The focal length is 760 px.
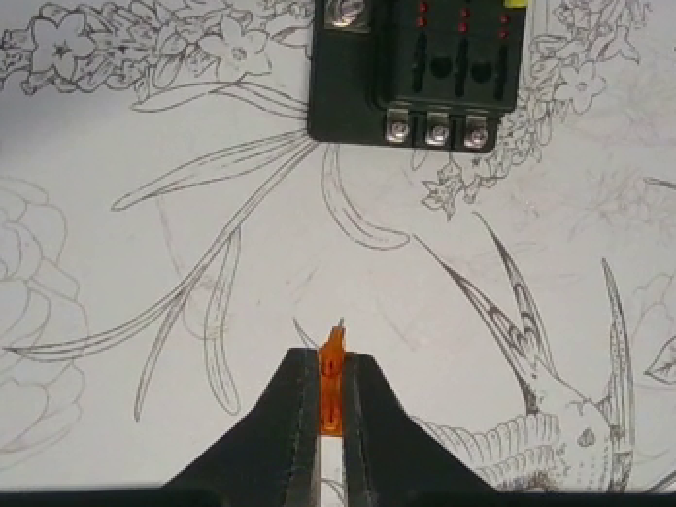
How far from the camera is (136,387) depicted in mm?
258

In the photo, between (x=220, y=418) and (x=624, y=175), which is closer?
(x=220, y=418)

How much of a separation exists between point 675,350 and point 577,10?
151 millimetres

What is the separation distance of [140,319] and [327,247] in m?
0.069

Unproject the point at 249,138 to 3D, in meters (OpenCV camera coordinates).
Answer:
(-0.030, -0.038, 0.256)

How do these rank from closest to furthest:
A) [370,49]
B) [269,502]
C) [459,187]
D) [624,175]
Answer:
[269,502]
[370,49]
[459,187]
[624,175]

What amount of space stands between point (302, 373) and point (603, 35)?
0.729ft

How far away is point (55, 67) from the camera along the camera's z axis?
0.234m

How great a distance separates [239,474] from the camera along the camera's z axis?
85mm

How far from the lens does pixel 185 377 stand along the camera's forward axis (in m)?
0.262

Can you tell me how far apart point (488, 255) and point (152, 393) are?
0.439ft

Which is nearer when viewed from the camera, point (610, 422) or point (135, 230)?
point (135, 230)

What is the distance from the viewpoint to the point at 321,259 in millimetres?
271

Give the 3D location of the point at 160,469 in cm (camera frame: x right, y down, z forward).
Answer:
(-6.2, 7.6, 26.5)

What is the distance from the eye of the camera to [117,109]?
9.51 inches

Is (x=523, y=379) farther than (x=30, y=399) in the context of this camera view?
Yes

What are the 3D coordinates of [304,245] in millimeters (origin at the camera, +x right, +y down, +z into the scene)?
(-12, -3, 268)

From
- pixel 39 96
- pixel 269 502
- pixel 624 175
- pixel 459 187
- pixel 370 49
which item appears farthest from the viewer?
pixel 624 175

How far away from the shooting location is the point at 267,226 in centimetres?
26.3

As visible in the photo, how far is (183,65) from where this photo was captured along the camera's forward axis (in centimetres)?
24.5

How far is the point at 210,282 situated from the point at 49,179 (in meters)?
0.061

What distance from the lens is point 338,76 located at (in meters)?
0.259

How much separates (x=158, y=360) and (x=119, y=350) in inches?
0.53
